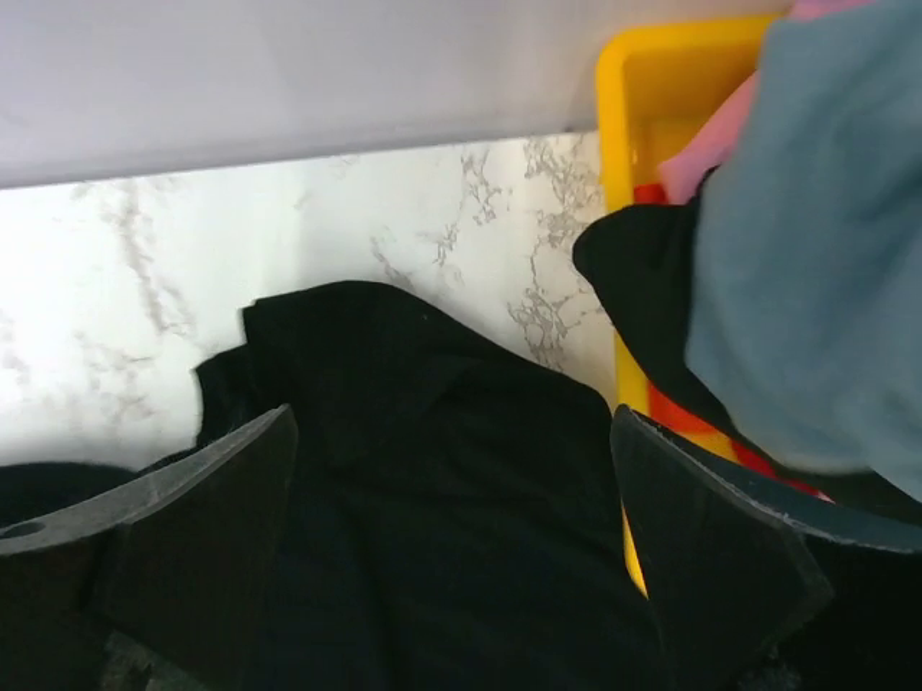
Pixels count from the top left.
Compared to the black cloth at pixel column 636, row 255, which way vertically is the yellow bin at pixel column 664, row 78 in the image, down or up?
Up
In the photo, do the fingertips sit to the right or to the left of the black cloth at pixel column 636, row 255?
Left
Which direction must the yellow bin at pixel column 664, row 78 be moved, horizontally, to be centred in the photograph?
Left
